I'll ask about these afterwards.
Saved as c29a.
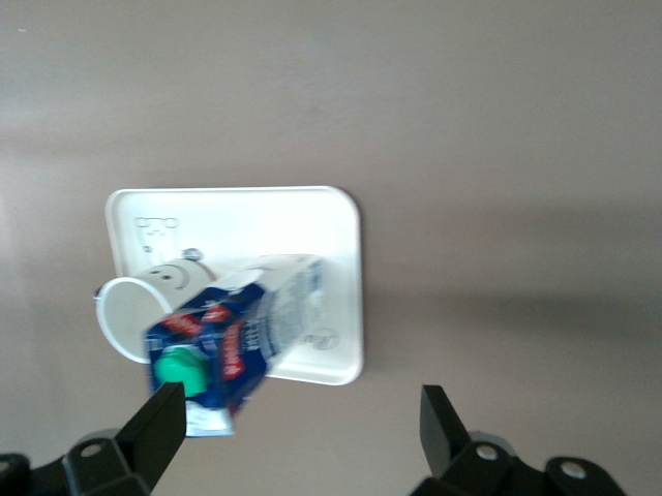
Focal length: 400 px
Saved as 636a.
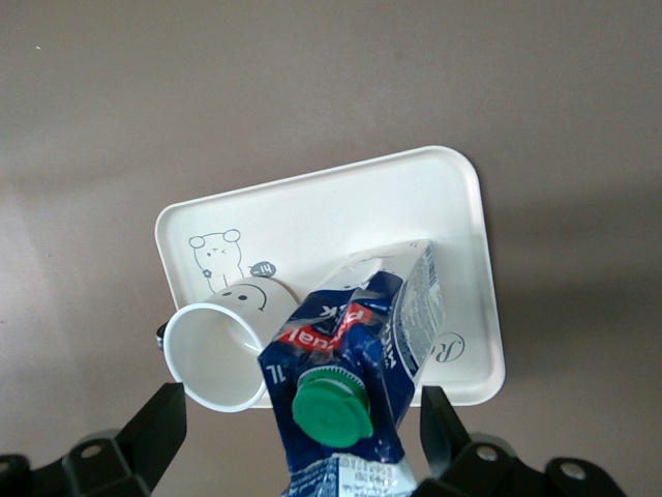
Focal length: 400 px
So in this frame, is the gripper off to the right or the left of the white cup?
right
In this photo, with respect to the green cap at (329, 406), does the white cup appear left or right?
left
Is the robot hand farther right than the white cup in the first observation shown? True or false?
true
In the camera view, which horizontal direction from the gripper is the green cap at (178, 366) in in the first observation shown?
left
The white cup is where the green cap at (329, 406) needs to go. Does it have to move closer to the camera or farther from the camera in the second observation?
farther
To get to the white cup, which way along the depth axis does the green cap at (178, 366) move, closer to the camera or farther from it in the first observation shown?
farther
